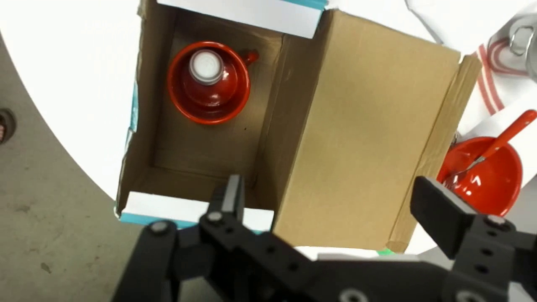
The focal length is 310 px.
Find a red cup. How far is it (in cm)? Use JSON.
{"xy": [235, 95], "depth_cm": 38.2}
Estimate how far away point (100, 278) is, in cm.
128.4
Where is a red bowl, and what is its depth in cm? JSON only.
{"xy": [499, 197], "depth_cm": 49.9}
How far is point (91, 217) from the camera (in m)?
1.199
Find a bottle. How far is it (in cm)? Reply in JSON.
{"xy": [206, 66], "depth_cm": 35.2}
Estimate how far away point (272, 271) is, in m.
0.083
